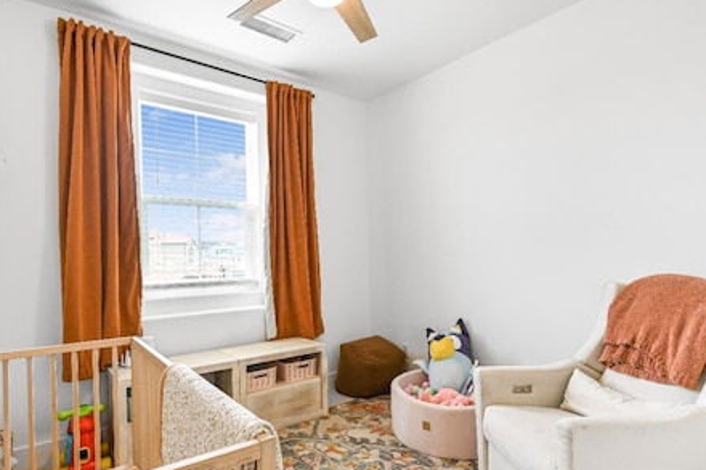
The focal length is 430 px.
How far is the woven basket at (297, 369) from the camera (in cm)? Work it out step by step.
Edges: (277, 373), (317, 365)
Actual size: about 28.4 cm
Size in the image = sqrt((317 - 277)^2 + (373 - 365)^2) = 41 px
Depth = focal length * actual size / size in the image = 430 * 28.4 / 41 = 297.9 cm
